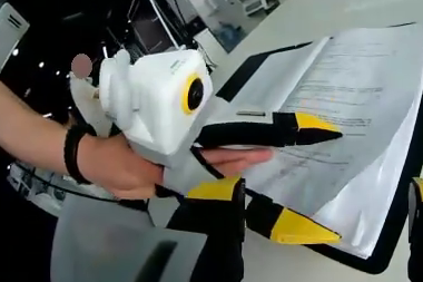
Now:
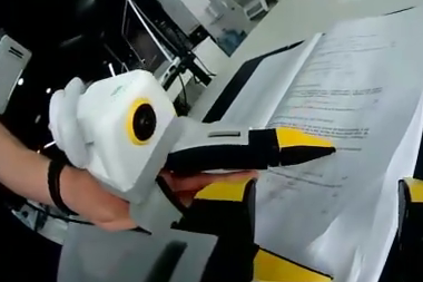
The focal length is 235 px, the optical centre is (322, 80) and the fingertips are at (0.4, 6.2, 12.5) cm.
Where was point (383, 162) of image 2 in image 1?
[383, 146]
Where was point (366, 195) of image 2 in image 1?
[369, 171]
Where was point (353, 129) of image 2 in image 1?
[357, 119]
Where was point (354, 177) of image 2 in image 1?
[358, 156]
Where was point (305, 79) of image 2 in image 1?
[314, 76]
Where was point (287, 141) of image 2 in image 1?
[305, 123]
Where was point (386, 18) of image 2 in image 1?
[389, 30]
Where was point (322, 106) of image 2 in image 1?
[329, 99]
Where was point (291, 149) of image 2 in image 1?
[307, 131]
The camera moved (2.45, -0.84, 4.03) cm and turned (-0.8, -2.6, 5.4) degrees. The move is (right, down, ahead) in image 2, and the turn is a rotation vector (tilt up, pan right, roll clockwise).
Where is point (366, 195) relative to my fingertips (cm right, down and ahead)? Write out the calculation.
Match in image 1: (369, 171)
Lens distortion: too large to triangulate
Estimated depth ≈ 13.9 cm
Right of the camera ≈ 2.9 cm
Down from the camera ≈ 7.5 cm
From the fingertips = (right, down, depth) - fingertips = (2.9, 7.5, 13.9) - (0.4, 6.2, 12.5) = (2.5, 1.3, 1.4) cm
Between the fingers? maybe
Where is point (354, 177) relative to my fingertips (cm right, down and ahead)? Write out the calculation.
Match in image 1: (358, 156)
Lens distortion: too large to triangulate
Estimated depth ≈ 15.6 cm
Right of the camera ≈ 2.3 cm
Down from the camera ≈ 6.9 cm
From the fingertips = (right, down, depth) - fingertips = (2.3, 6.9, 15.6) - (0.4, 6.2, 12.5) = (1.9, 0.7, 3.1) cm
Between the fingers? no
